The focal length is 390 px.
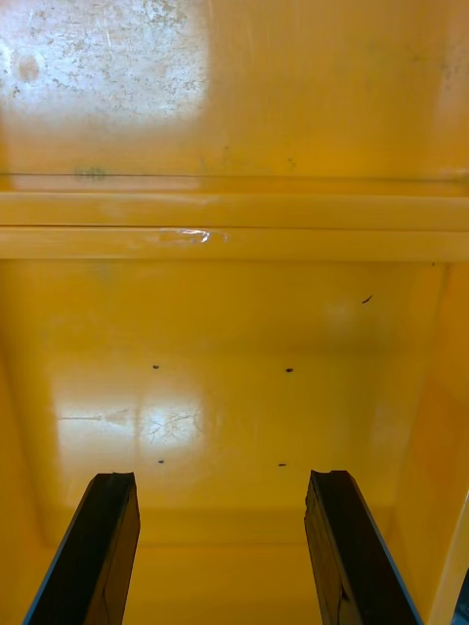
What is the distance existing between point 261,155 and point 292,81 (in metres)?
0.042

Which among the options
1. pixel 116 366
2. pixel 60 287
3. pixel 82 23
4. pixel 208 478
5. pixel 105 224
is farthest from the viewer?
pixel 208 478

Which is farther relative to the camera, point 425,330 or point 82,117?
point 425,330

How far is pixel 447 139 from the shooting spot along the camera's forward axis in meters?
0.222

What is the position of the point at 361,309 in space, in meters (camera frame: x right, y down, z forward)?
(0.091, 0.004, 0.258)

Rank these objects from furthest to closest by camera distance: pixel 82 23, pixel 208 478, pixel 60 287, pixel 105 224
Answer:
pixel 208 478 > pixel 60 287 > pixel 82 23 > pixel 105 224

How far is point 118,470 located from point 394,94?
321 millimetres

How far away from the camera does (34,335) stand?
0.261 metres

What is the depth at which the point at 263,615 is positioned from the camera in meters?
0.296

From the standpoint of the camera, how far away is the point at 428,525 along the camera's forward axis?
0.903ft

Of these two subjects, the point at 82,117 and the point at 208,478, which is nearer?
the point at 82,117

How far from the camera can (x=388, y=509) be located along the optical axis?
32.3 cm

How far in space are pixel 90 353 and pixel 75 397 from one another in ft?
0.132

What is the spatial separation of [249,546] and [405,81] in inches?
14.49

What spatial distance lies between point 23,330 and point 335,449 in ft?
0.808

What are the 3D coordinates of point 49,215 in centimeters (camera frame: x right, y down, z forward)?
(-7.9, -4.0, 17.2)

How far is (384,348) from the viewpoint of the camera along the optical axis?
26.9cm

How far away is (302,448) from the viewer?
29.8cm

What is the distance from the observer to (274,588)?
0.310 meters

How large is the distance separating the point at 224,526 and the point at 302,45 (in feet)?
1.165

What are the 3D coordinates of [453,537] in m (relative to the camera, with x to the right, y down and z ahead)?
(0.148, 0.152, 0.246)

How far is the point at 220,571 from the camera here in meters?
0.319
